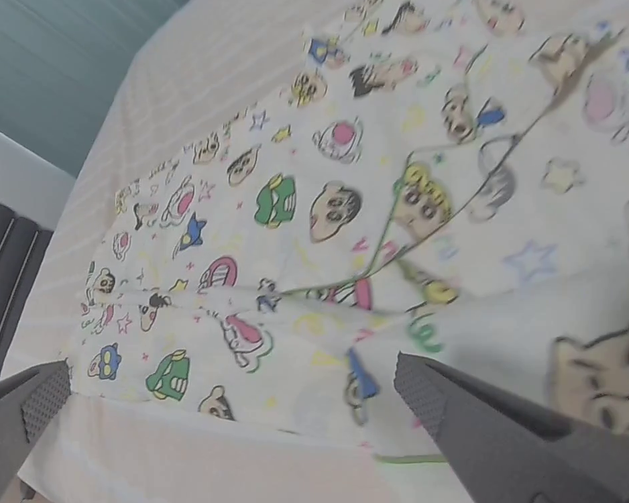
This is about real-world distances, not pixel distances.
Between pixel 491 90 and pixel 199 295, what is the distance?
26.9 cm

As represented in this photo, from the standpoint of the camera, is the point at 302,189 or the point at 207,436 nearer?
the point at 207,436

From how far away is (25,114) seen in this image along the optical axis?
4.934 ft

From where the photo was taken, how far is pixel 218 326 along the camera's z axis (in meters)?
0.26

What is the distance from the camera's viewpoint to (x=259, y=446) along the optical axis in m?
0.21

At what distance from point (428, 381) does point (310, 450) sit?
0.14 m

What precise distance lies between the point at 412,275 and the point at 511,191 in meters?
0.07

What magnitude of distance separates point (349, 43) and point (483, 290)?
0.29m

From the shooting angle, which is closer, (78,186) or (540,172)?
(540,172)

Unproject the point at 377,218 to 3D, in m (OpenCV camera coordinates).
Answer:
(0.042, -0.021, 0.231)

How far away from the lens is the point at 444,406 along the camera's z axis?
0.269ft

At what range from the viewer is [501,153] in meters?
0.20

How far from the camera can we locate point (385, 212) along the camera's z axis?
229 mm

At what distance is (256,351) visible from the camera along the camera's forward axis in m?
0.23

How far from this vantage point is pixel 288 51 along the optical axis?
0.41 meters

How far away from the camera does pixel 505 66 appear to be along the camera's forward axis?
20.2 cm

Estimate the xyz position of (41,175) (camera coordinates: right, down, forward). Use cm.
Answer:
(-181.3, -46.6, 181.9)

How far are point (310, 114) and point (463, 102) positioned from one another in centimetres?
15.2

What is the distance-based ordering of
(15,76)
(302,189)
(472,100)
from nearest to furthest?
(472,100), (302,189), (15,76)

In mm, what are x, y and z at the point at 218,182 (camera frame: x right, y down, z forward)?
(-102, -74, 360)

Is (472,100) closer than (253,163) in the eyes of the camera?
Yes

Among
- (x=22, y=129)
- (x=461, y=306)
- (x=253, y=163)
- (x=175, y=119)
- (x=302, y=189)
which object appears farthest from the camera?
(x=22, y=129)

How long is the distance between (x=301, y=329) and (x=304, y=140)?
7.05 inches
